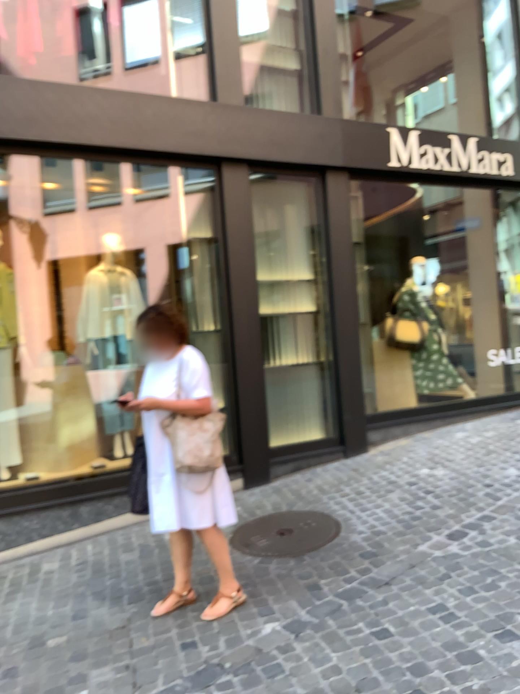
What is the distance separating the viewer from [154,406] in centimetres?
293

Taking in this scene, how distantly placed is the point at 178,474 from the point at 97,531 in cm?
176

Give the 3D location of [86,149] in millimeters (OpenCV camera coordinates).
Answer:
(-1317, -1478, 4430)

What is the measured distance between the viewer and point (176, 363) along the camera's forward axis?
296cm

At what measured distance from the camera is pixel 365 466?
4992mm

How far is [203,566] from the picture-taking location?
343 centimetres

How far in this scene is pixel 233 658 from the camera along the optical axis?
2.58 m

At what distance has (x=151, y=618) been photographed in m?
2.99

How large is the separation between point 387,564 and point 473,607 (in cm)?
66

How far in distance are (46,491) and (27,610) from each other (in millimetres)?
1048

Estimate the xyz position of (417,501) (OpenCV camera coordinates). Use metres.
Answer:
(1.09, 1.09, 4.09)

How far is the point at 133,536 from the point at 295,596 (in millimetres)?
1533

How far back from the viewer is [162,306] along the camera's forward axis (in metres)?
3.12

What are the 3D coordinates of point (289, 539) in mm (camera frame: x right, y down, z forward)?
(185, 1249, 3770)

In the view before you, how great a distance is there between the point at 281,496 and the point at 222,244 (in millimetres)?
2138

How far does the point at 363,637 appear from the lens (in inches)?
101

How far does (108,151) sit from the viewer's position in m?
4.53
